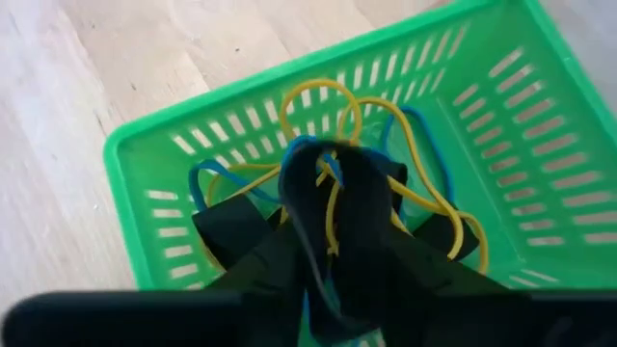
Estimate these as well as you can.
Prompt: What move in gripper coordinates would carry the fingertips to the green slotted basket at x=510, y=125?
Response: Right 7.2 centimetres, up 2.9 centimetres, forward 3.0 centimetres.

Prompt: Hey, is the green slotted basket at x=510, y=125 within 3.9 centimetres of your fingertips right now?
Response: No.

